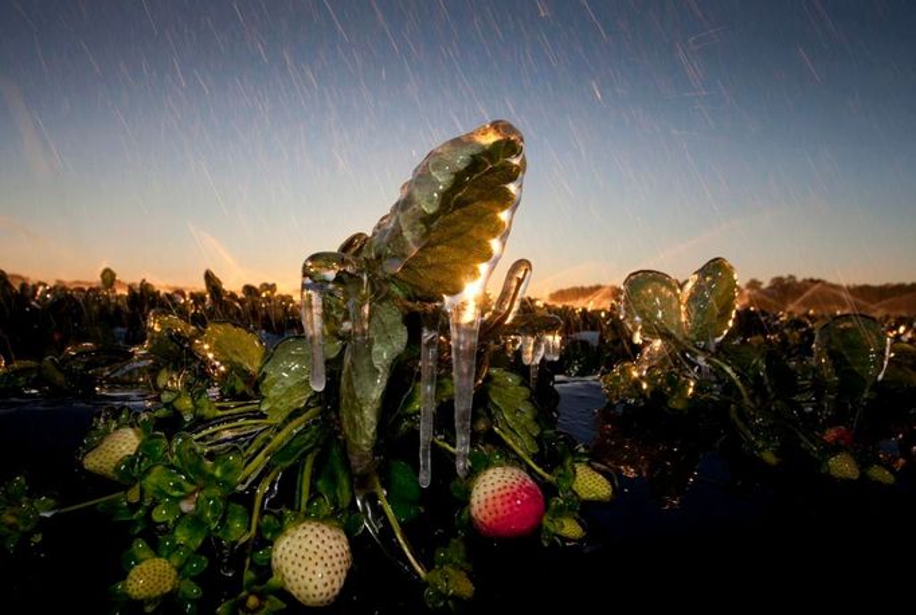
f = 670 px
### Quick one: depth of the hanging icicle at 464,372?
0.300 metres.

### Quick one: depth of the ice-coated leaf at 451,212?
0.264 metres.

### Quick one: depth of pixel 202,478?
0.274 metres.

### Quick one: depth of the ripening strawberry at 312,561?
0.264 metres.

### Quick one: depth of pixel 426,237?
0.267 metres.

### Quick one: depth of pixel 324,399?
0.330 metres.

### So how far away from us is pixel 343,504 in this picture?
0.296 metres.

